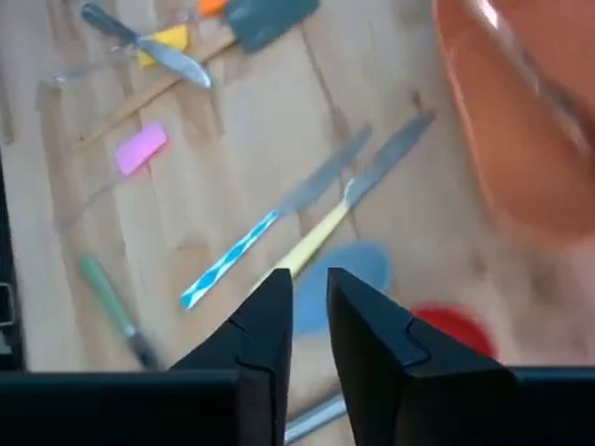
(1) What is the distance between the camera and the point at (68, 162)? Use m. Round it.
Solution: 0.42 m
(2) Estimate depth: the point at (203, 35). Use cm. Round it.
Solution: 40 cm
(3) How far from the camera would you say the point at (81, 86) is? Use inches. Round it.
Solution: 17 in
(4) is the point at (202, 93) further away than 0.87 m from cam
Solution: no
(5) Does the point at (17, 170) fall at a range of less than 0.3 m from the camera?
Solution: no
